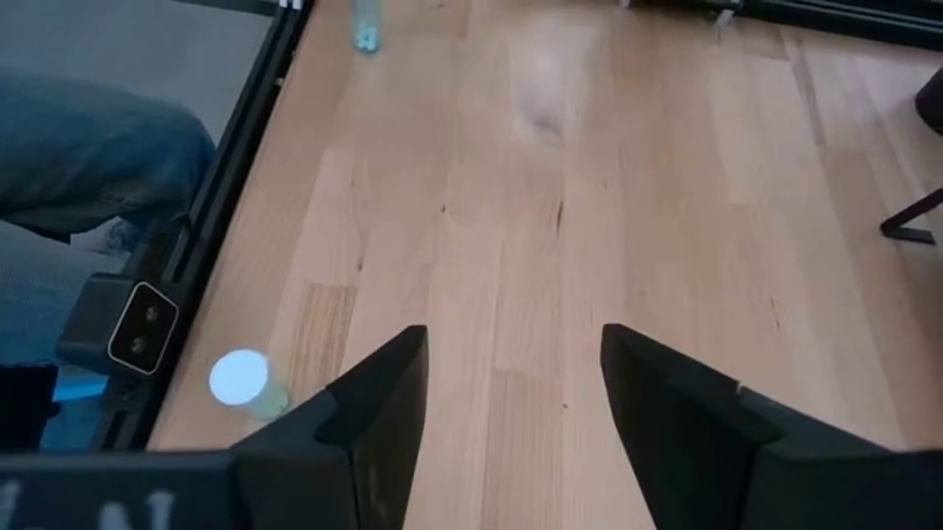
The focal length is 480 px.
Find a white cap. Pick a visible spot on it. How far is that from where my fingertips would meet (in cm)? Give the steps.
Where the fingertips would meet: pixel (518, 343), depth ≈ 10.9 cm
White cap: pixel (240, 368), depth ≈ 23.3 cm
Forward = object depth - fingertip depth = 23.3 - 10.9 = 12.4 cm
Right of the fingertips ≈ -12.4 cm
Down from the fingertips ≈ 3.4 cm
Distance = √(forward² + right² + down²) = √(12.4² + (-12.4)² + 3.4²) = 17.9 cm
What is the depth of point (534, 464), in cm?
28.7
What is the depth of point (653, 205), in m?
0.38
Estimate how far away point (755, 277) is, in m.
0.36
